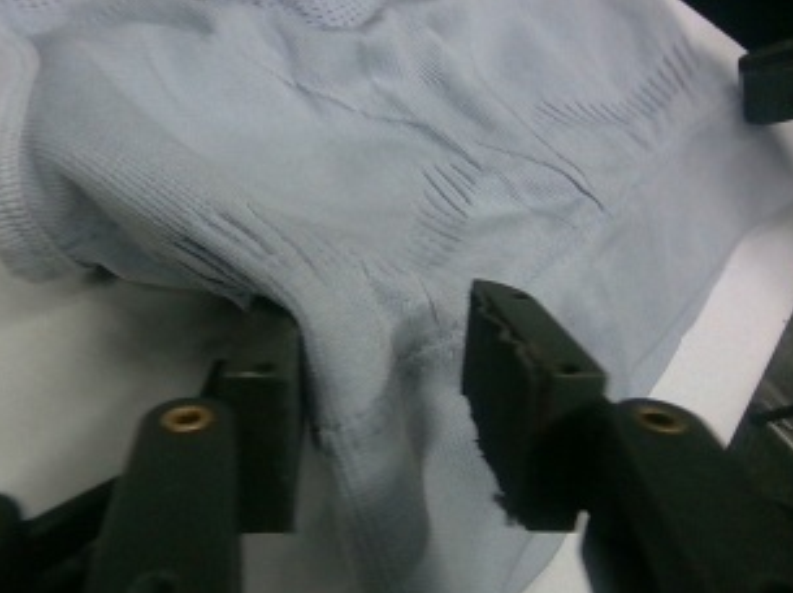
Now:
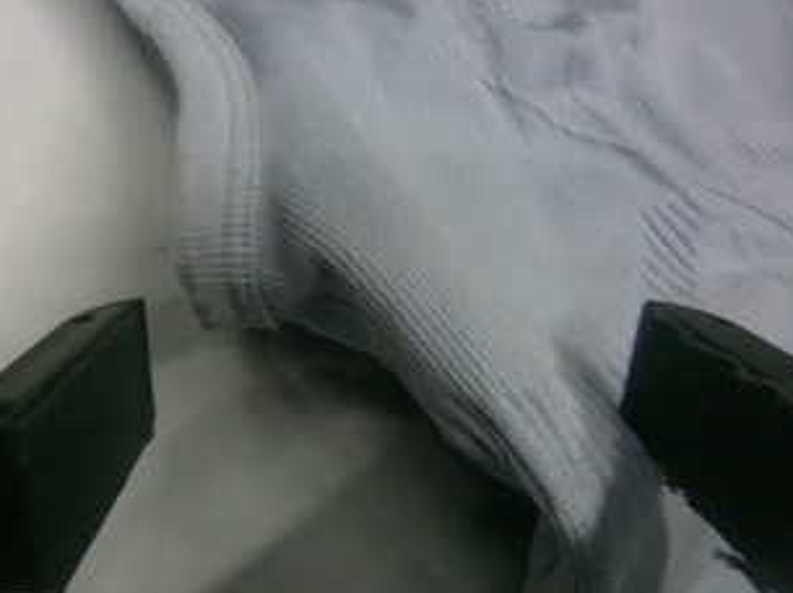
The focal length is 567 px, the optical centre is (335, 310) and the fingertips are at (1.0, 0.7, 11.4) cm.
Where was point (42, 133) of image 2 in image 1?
out of view
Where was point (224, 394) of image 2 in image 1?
[72, 348]
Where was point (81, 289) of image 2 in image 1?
out of view
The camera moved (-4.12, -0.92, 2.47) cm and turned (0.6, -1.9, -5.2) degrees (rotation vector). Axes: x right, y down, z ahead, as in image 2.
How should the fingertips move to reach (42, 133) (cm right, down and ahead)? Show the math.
Match in image 1: out of view, so can't triangulate
Depth ~ 13.9 cm
Right of the camera = (x - centre x) * depth / focal length = (42 - 335) * 13.9 / 567 = -7.2 cm
Down from the camera = (y - centre y) * depth / focal length = (133 - 310) * 13.9 / 567 = -4.3 cm
Offset = (right, down, depth) - fingertips = (-7.2, -4.3, 13.9) - (1.0, 0.7, 11.4) = (-8.2, -5.0, 2.5) cm
Would the fingertips close on that exact spot? no
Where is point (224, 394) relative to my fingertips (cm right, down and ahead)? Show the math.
Match in image 1: (72, 348)
Lens distortion: small
Without the rotation = (72, 348) rotated by (-0.6, 1.9, 5.2) degrees = (92, 331)
Parallax in x = 92 - 224 = -132 px
Pixels from centre = 92 - 335 = -243 px
Depth = (focal length * move right - pixels from centre * move ahead) / parallax = (567 * (-4.12) - (-243) * 2.47) / (-132) = (-2336.04 - (-600.21)) / (-132) = -1735.83 / (-132) = 13.2 cm
Right of the camera = (x - centre x) * depth / focal length = (224 - 335) * 13.2 / 567 = -2.6 cm
Down from the camera = (y - centre y) * depth / focal length = (394 - 310) * 13.2 / 567 = 2.0 cm
Offset = (right, down, depth) - fingertips = (-2.6, 2.0, 13.2) - (1.0, 0.7, 11.4) = (-3.6, 1.3, 1.8) cm
Would the fingertips close on that exact spot? maybe
